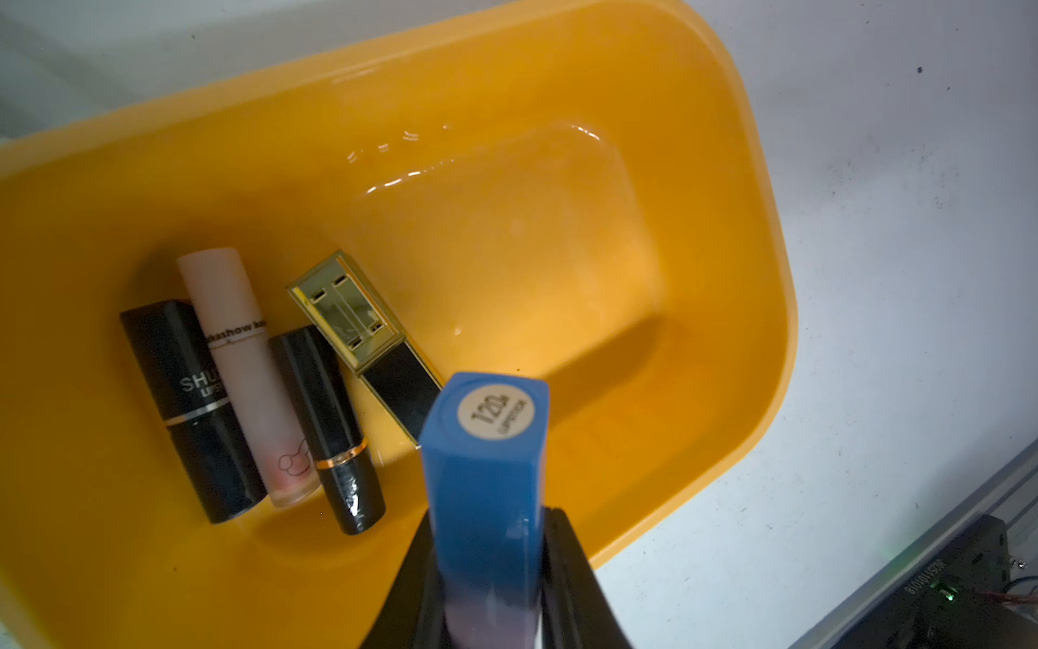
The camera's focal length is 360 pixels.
How big is the slim black tube located at x=328, y=420 along its longest side? [cm]
=> roughly 8 cm
which of the fat black tube located at x=190, y=415 and the storage box does the camera see from farther away
=> the storage box
Pick the farther one: the blue lipstick or the square gold-and-black case.
=> the square gold-and-black case
how long the pale pink tube located at x=241, y=361 is? [cm]
=> roughly 9 cm
Which of the round label or the slim black tube located at x=328, y=420 is the shorter distance from the camera?
=> the round label
What's the camera depth reading for the pale pink tube located at x=241, y=361? [cm]
=> roughly 13 cm
